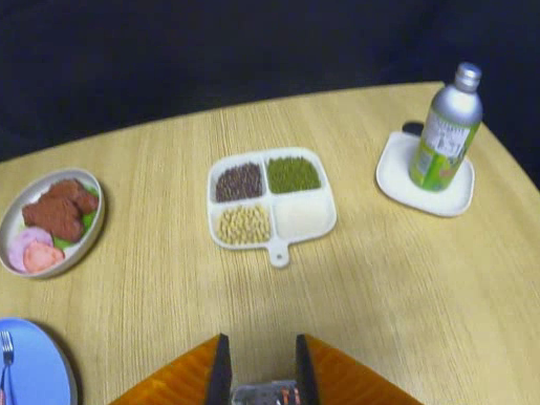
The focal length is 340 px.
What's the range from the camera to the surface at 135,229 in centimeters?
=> 43.8
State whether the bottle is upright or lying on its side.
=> upright
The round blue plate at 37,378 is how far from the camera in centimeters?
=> 28.6
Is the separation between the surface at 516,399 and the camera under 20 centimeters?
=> no
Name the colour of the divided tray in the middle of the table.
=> white
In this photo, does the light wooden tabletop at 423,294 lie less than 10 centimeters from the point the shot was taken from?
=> no
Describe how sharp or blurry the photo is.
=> slightly blurry
